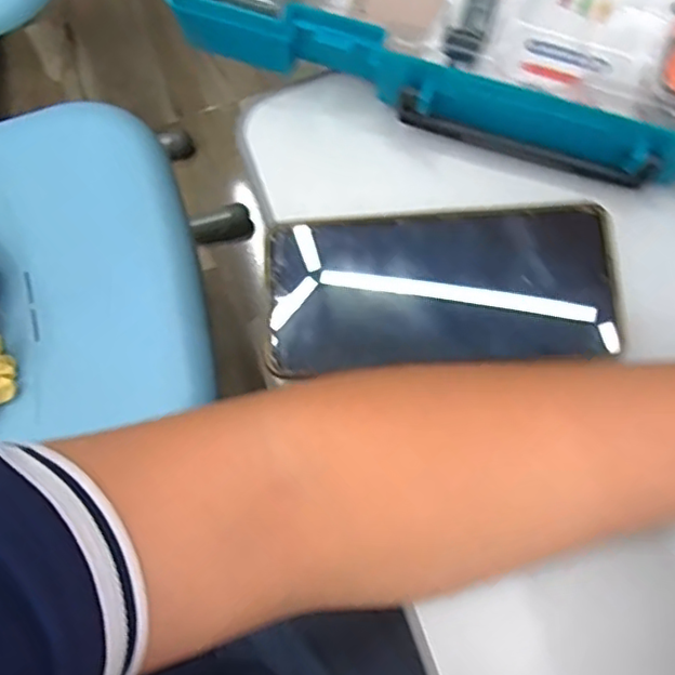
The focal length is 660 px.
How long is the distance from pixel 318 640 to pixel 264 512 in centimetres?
27.7

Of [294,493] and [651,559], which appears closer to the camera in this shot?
[294,493]

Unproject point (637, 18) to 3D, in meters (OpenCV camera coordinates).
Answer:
(0.149, -0.158, 0.326)

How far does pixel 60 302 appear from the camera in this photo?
0.62m

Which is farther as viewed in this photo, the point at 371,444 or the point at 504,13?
the point at 504,13

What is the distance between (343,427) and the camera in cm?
23.8

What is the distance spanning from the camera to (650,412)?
23.3cm

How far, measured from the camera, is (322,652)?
457 mm

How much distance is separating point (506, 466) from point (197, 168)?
0.88 metres

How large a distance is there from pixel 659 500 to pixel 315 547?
0.12 meters

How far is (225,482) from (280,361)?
0.281ft

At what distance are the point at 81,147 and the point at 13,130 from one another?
0.244 ft

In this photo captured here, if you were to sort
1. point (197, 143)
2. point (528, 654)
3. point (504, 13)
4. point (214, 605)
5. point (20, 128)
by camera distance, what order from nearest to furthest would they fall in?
point (214, 605), point (528, 654), point (504, 13), point (20, 128), point (197, 143)

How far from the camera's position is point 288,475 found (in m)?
0.23

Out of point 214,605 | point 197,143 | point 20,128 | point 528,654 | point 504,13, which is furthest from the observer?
point 197,143

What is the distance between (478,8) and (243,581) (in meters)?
0.26

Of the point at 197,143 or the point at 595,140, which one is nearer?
the point at 595,140

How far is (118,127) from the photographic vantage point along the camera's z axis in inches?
24.66

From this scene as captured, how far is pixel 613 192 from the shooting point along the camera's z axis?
12.07 inches

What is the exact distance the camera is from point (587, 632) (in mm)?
279

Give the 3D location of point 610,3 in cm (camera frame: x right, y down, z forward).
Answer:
(13.7, -16.8, 33.0)

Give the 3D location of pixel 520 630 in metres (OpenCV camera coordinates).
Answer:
(0.079, 0.125, 0.281)

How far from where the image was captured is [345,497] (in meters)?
0.23
